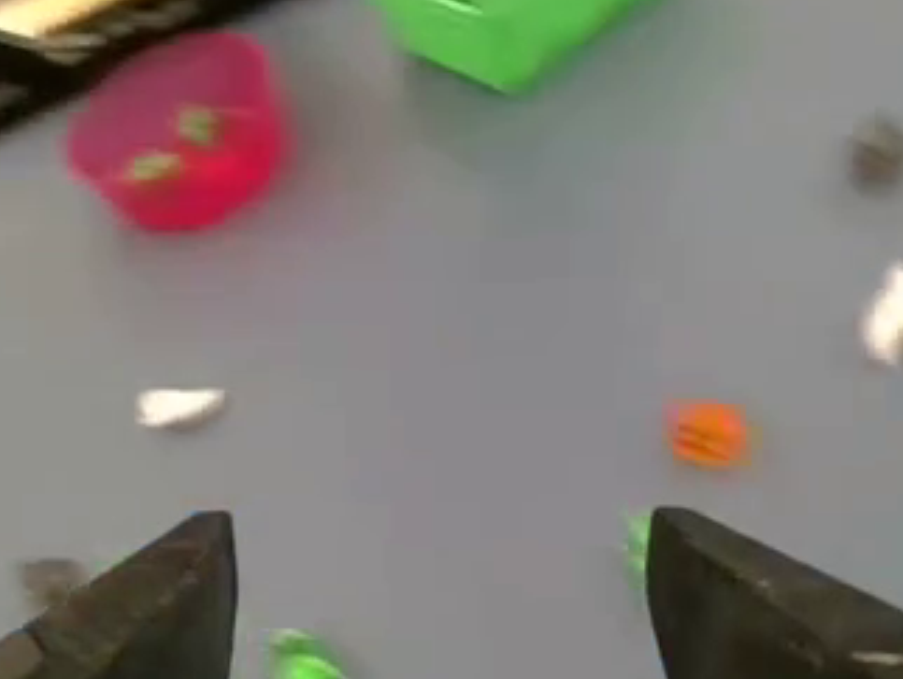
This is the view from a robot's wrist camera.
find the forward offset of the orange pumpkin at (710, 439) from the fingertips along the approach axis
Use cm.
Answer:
18.4
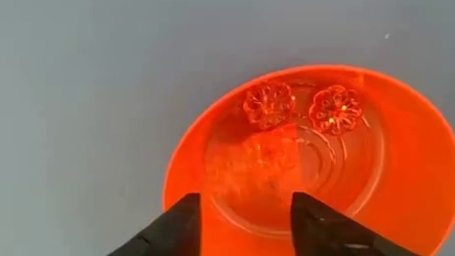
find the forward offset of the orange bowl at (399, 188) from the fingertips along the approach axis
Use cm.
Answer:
4.1
